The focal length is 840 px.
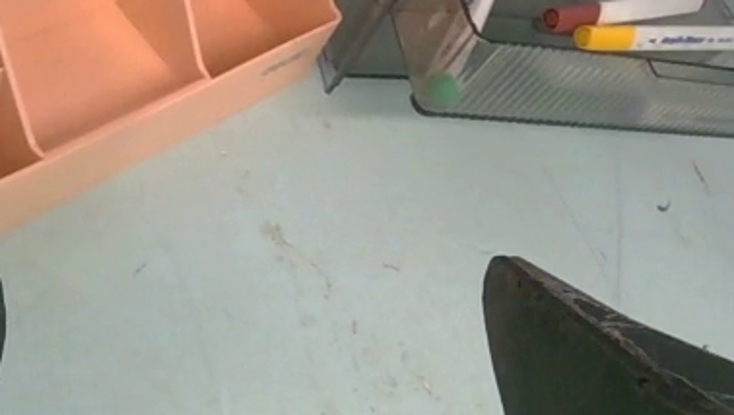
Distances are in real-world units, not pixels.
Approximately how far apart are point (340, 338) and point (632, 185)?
0.22 metres

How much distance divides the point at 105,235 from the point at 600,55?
208mm

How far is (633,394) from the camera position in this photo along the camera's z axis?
0.10 m

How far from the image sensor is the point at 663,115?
0.40 meters

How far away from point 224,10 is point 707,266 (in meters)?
0.29

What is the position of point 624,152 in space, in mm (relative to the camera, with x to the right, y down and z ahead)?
(142, -32, 495)

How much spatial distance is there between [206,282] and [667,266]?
255 mm

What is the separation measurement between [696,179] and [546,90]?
19.6 cm

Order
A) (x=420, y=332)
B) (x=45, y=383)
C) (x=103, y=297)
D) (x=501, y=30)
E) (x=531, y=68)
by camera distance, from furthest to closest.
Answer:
(x=501, y=30) > (x=420, y=332) > (x=531, y=68) > (x=103, y=297) > (x=45, y=383)

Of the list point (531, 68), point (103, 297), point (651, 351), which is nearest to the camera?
point (651, 351)

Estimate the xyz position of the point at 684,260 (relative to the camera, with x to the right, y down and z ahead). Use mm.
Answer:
(165, 28, 471)

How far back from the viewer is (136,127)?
310 millimetres

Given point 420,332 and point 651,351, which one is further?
point 420,332

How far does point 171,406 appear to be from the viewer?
0.985ft

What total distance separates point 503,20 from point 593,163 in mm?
112

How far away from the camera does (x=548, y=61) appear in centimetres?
33.8

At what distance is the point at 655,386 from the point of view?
0.307ft

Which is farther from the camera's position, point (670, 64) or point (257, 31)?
point (257, 31)

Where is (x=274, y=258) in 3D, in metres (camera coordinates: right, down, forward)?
(-0.040, 0.022, 0.352)

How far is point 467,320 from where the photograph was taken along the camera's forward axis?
0.38 metres

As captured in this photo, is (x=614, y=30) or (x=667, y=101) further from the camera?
(x=614, y=30)

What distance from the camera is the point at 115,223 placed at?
1.068ft

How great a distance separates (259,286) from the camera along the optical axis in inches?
13.48
